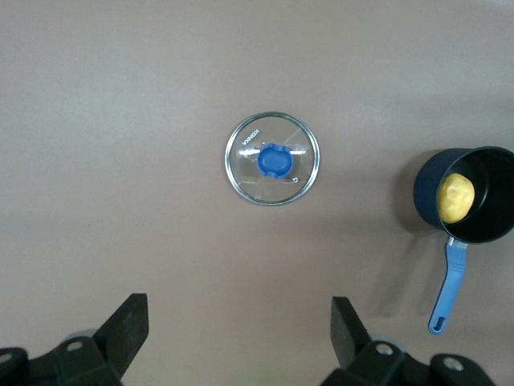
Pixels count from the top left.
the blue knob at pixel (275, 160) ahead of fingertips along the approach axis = 0.37 m
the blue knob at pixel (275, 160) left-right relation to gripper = Right
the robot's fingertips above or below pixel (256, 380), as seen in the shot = Above
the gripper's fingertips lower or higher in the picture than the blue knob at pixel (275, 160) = Lower
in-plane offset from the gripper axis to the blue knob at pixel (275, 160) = Right 0.04 m and up 0.09 m
